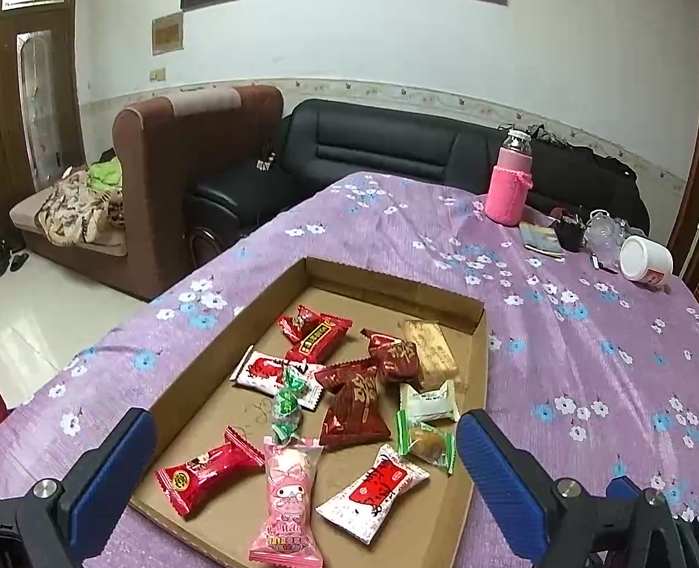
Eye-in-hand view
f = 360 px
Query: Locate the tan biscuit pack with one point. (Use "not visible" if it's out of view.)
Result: (x=429, y=346)
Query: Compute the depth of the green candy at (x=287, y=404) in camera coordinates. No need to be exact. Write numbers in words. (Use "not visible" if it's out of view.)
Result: Nine inches.
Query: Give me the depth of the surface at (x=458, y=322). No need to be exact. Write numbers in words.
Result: Fourteen inches.
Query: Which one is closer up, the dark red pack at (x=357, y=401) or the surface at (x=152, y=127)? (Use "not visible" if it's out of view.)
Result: The dark red pack at (x=357, y=401).
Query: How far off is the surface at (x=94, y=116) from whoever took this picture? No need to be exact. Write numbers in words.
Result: Ninety inches.
